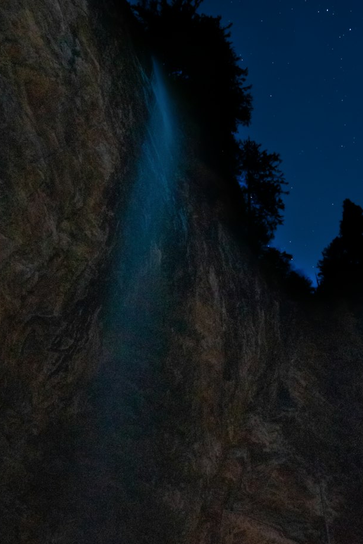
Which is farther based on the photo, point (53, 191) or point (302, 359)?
point (302, 359)

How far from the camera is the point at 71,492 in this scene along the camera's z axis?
39.9ft

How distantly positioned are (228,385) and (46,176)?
9.41 metres

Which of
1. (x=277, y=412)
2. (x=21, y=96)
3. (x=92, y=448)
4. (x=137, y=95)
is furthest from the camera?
(x=277, y=412)

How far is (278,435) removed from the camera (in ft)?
57.7

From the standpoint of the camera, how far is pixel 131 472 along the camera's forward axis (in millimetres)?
13404

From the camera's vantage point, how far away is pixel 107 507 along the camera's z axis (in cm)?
1272

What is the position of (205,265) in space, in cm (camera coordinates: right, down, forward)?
(84, -22, 1747)

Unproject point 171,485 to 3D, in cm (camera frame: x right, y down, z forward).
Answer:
(-26, 584, 1410)

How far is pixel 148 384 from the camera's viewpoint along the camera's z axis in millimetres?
14412

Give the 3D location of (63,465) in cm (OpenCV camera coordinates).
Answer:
(-273, 449, 1212)

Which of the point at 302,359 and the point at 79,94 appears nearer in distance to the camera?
the point at 79,94

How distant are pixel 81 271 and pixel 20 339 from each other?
211 centimetres

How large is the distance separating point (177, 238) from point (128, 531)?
834cm

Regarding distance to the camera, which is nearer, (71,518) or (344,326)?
(71,518)

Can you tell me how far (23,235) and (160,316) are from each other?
18.1 feet

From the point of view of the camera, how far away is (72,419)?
12.5 m

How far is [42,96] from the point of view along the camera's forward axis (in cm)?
1131

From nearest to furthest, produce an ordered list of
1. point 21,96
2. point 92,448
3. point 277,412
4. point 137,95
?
1. point 21,96
2. point 92,448
3. point 137,95
4. point 277,412

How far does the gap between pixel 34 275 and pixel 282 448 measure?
10.7 metres

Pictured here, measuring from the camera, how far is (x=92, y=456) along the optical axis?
12784 millimetres

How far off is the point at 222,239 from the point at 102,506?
10.2 metres

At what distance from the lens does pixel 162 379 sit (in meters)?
14.8
